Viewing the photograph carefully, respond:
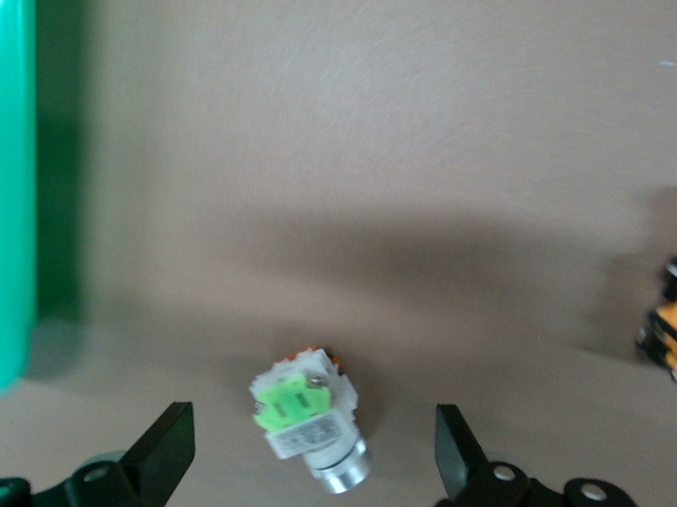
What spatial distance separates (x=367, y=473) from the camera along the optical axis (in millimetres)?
209

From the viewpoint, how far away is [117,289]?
0.206m

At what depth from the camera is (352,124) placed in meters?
0.171

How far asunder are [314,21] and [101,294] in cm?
16.5

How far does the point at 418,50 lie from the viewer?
0.527 ft

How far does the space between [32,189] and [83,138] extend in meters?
0.032

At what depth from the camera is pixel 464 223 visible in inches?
6.94

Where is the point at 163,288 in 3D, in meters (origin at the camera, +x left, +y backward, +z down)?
(0.089, -0.203, 0.015)

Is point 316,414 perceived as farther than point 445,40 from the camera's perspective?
Yes

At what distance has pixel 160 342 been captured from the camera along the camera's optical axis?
212mm

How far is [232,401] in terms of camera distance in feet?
0.711

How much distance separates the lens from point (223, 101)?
0.176m

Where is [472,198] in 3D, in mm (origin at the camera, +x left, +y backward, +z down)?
(-55, -173, -25)

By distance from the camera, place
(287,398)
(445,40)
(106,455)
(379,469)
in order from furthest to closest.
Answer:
(106,455) → (379,469) → (287,398) → (445,40)

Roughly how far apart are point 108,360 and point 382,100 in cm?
19.2

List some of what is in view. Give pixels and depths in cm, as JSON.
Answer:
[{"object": "green button", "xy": [307, 414], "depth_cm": 18.7}]

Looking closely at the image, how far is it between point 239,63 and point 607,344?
7.97 inches

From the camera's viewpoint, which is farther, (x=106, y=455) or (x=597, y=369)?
(x=106, y=455)
